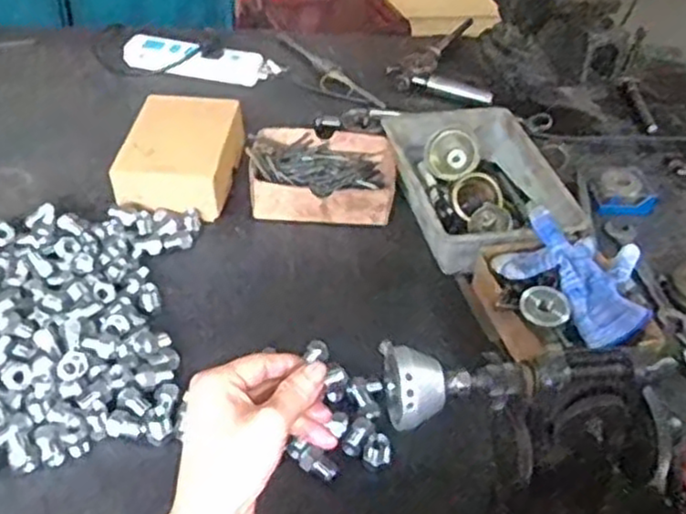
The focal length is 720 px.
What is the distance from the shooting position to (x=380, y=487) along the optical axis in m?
0.596

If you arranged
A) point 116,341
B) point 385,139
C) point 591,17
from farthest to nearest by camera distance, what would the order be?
point 591,17 → point 385,139 → point 116,341

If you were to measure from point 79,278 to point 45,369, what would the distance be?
134 millimetres

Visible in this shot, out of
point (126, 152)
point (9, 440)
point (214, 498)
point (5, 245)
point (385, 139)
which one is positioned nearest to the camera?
point (214, 498)

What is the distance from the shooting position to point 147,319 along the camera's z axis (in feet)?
2.313

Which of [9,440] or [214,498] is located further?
[9,440]

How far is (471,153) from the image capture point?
0.916 m

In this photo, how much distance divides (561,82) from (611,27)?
11.5 centimetres

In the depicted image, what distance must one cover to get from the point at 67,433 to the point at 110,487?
59mm

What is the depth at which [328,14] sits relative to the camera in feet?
6.470

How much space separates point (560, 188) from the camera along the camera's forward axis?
832mm

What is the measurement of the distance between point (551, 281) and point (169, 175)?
0.430 m

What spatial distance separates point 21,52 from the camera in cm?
105.5

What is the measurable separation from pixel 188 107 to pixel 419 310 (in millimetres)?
374

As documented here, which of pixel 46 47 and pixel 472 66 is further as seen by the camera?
pixel 472 66

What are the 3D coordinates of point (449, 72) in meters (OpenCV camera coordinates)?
(0.170, -0.296, 1.158)

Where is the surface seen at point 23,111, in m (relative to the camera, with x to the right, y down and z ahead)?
(-0.423, -0.193, 0.956)

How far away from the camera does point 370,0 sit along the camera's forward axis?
197.1 centimetres

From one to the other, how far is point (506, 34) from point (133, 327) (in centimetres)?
82.7

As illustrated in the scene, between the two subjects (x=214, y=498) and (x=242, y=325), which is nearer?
(x=214, y=498)

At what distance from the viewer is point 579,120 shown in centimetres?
108.8

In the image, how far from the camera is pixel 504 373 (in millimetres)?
483

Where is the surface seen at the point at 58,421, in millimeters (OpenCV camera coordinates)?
(-236, 137, 601)
